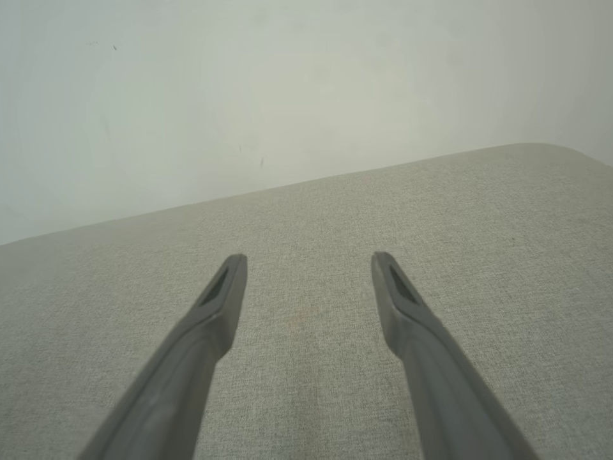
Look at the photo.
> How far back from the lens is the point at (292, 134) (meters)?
0.619
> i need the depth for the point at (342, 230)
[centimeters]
31.5
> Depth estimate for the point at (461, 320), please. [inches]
7.8
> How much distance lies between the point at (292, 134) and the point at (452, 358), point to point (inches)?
23.5
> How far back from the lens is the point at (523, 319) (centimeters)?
18.9
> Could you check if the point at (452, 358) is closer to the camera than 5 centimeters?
no
